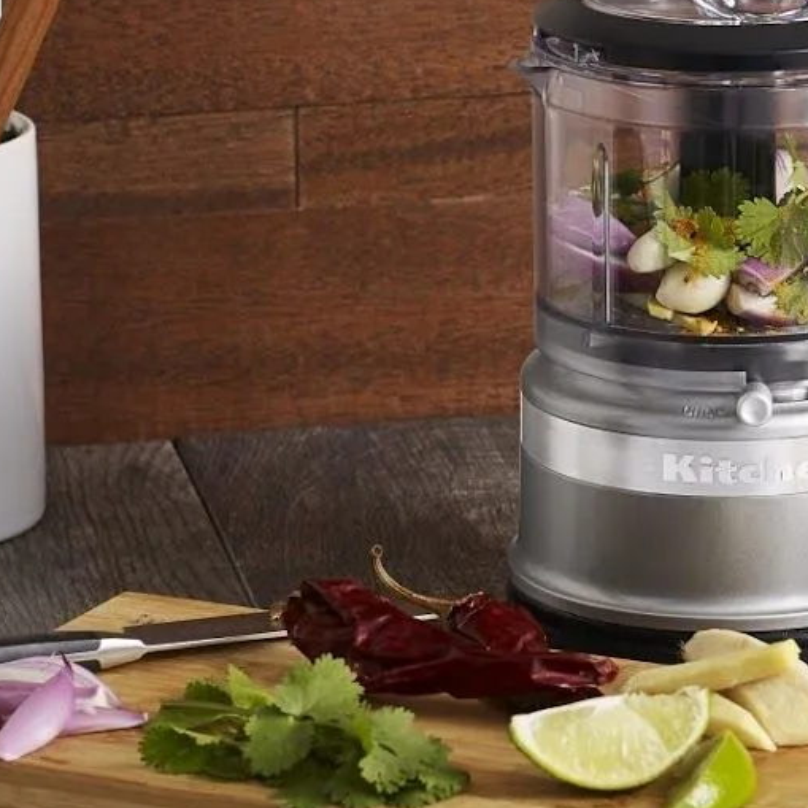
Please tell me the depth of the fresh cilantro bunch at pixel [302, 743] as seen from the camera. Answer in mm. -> Looks like 1296 mm.
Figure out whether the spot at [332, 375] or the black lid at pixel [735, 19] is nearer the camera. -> The black lid at pixel [735, 19].
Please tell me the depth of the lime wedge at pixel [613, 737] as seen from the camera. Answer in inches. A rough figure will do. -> That's 51 in.
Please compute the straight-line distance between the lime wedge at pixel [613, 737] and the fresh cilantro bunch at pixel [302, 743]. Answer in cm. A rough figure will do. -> I get 9 cm.
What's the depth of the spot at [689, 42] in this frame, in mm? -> Maybe 1393 mm.
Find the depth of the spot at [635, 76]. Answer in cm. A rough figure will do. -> The depth is 141 cm.
